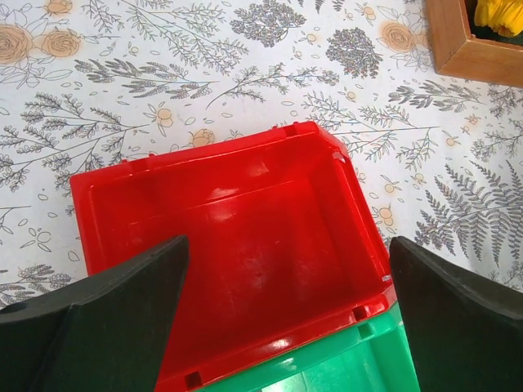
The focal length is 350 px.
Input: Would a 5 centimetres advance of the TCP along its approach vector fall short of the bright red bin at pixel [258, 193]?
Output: Yes.
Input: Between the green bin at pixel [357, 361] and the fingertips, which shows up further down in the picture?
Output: The green bin at pixel [357, 361].
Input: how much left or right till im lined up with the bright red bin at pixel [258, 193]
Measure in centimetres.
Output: Left 2.7 centimetres.
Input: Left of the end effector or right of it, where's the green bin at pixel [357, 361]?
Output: Right.
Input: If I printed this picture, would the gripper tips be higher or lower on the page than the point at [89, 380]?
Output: Higher.
